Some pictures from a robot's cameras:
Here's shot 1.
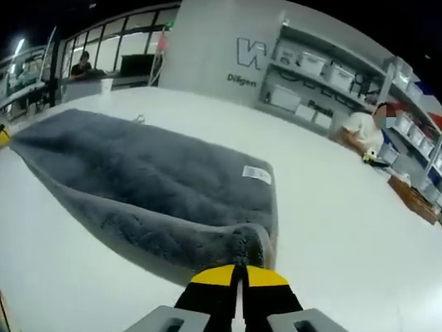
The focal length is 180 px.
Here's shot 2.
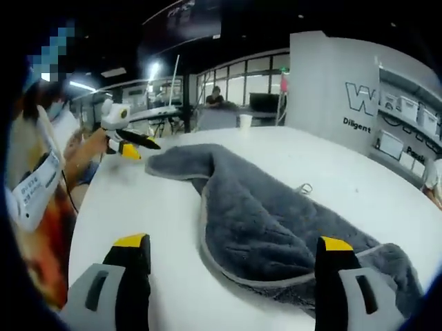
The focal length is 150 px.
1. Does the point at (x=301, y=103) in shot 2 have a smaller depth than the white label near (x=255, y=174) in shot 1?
No.
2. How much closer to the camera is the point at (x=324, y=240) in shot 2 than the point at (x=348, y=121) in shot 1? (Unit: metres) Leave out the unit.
1.160
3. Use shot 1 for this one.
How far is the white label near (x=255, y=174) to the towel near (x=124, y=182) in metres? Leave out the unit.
0.205
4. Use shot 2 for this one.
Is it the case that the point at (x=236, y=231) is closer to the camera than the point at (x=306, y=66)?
Yes.
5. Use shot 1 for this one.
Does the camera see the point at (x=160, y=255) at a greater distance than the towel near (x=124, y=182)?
No.
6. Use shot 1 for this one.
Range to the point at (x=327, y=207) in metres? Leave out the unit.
0.275
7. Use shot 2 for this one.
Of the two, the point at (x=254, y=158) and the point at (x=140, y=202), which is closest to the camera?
point at (x=140, y=202)
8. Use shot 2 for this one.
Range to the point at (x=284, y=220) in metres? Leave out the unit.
0.201
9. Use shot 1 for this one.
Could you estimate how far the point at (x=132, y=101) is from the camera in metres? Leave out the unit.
0.649
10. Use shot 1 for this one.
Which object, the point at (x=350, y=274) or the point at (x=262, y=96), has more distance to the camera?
point at (x=262, y=96)
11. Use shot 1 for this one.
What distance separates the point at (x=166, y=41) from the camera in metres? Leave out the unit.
2.287
